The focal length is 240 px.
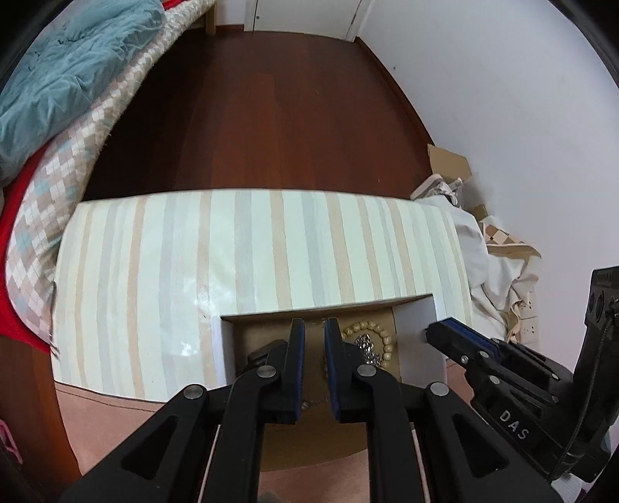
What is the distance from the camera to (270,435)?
0.181 m

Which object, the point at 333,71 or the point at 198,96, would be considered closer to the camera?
the point at 198,96

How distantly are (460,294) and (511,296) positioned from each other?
52.1cm

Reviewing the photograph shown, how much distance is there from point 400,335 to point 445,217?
0.651ft

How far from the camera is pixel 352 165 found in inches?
34.61

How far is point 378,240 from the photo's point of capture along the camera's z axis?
0.892 feet

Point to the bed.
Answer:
(58, 127)

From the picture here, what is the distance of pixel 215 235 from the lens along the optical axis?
23.1 centimetres

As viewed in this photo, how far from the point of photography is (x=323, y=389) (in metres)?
0.210

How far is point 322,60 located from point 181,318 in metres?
1.682

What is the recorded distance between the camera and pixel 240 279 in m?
0.225

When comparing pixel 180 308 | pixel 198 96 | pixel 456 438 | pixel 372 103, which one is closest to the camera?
pixel 456 438

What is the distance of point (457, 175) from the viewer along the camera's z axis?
714mm

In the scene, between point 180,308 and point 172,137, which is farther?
point 172,137

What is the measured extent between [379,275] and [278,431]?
20.0 cm

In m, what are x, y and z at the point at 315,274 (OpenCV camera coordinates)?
(0.004, 0.012, 0.243)

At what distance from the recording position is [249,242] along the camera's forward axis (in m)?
0.237

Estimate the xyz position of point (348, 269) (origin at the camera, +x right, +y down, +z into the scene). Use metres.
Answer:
(0.040, 0.007, 0.253)
